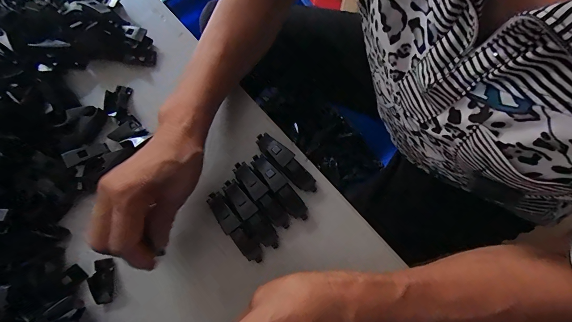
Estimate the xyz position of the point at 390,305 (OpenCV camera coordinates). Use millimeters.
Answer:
(80, 111, 235)

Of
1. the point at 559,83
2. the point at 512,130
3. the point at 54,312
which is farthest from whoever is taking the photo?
the point at 54,312

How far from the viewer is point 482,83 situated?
0.204 meters

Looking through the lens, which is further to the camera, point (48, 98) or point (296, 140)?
point (296, 140)

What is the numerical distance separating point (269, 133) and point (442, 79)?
0.570 ft

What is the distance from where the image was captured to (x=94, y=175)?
0.327 meters

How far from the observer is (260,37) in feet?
1.086

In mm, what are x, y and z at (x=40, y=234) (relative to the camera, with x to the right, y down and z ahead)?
(-245, 74, 306)

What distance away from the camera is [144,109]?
1.152 ft

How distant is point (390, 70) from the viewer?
0.271 m

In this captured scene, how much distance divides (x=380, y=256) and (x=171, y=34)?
0.347 meters

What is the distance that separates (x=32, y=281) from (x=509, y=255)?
43.4cm

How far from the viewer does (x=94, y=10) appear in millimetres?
345

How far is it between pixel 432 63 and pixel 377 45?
65 mm

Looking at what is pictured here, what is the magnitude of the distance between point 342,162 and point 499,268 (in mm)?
535

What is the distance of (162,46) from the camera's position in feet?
1.208

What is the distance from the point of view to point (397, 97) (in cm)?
27.9

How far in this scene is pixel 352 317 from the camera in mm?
231

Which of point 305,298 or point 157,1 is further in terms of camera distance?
point 157,1

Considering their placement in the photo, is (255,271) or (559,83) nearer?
(559,83)

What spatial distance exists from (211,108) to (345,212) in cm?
16.9

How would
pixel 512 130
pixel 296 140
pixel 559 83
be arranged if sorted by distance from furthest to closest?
1. pixel 296 140
2. pixel 512 130
3. pixel 559 83

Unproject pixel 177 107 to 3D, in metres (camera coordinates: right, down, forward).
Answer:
(-0.099, -0.049, 0.280)
